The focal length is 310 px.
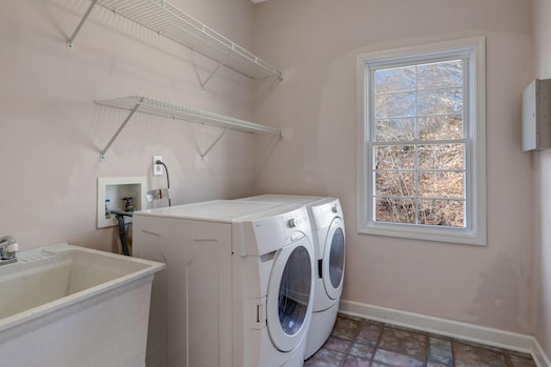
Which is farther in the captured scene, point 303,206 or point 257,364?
point 303,206

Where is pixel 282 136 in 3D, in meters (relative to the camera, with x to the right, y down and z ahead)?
(0.06, -0.42, 2.74)

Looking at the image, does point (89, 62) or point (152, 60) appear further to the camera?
point (152, 60)

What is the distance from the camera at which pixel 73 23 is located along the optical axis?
4.84 ft

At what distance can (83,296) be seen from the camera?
3.12 ft

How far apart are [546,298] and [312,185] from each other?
165 centimetres

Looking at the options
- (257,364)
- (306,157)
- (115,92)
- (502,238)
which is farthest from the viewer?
(306,157)

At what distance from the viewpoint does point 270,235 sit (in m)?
1.35

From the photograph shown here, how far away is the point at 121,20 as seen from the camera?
66.7 inches

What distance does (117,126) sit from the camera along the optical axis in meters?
1.69

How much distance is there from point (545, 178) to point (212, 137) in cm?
215

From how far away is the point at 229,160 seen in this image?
8.51 feet

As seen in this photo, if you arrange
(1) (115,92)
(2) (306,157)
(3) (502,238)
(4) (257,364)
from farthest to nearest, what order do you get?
(2) (306,157) → (3) (502,238) → (1) (115,92) → (4) (257,364)

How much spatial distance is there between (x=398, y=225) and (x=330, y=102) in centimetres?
111

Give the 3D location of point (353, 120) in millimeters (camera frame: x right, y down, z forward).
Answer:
(622, -500, 2438)

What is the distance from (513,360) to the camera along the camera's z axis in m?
1.87

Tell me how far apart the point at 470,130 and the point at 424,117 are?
324 mm

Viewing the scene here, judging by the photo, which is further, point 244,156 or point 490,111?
point 244,156

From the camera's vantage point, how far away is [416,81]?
2.32 metres

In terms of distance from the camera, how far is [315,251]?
1.88 metres

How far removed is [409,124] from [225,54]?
149 cm

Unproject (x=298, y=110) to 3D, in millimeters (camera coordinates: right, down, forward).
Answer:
(196, -623, 2657)

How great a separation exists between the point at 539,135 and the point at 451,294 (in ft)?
3.90
